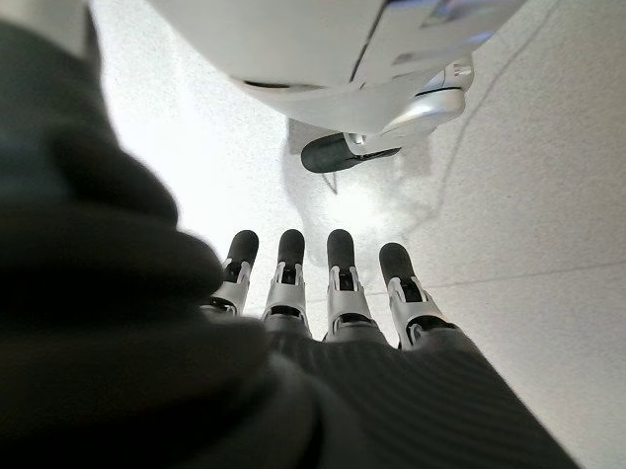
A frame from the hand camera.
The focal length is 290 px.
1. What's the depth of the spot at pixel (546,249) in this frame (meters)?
0.595
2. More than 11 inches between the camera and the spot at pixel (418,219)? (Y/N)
Y.
